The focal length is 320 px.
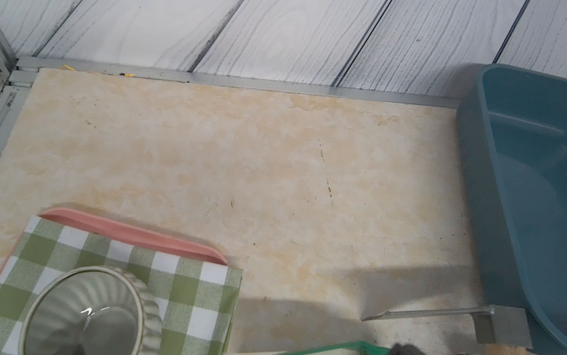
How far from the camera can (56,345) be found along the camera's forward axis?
0.23m

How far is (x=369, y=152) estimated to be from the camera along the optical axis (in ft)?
1.49

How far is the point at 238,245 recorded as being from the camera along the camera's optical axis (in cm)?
34.4

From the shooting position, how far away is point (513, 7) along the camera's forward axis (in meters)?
0.48

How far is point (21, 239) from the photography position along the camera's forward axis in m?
0.27

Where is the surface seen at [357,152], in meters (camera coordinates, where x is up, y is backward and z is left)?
(0.032, -0.449, -0.094)

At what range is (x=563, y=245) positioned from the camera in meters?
0.45

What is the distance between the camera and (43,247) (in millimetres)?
275

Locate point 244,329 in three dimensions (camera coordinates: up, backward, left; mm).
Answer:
(-138, -307, 40)

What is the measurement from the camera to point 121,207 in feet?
1.08

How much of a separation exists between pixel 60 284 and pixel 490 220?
422mm

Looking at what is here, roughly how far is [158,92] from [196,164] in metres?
0.13

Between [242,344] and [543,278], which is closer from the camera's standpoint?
[242,344]

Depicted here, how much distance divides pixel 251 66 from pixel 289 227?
24.5 cm

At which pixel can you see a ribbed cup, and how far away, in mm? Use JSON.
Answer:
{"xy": [91, 326], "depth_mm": 263}

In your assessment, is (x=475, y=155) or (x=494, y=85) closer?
(x=475, y=155)

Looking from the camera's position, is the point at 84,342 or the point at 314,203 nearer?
the point at 84,342

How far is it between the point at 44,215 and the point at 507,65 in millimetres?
605
